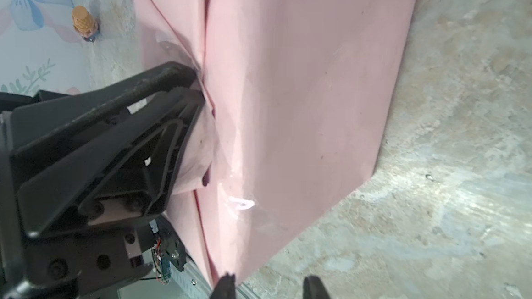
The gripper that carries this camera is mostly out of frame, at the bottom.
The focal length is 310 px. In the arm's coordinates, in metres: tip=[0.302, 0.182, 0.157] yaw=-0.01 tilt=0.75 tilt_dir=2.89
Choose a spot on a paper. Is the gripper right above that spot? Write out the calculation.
Paper: pixel (304, 80)
Going straight down, the gripper lands at: (430, 148)
Error right in the image ~ -0.028 m
Error up in the image ~ 0.052 m
Image right, in the arm's axes = (cos(yaw), sin(yaw)) = (cos(-0.01), sin(-0.01)) = (1.000, -0.010)
Image up, in the arm's axes = (-sin(yaw), cos(yaw)) = (0.010, 1.000)
Move = error right * image right + error up * image up = -0.028 * (1.000, -0.010) + 0.052 * (0.010, 1.000) = (-0.027, 0.052) m
New position = tip + move = (0.302, 0.182) + (-0.027, 0.052) = (0.275, 0.234) m
Distance to move = sqrt((-0.027)**2 + 0.052**2) = 0.059 m
Lined up (within 0.02 m)? 0.059 >= 0.02, so no
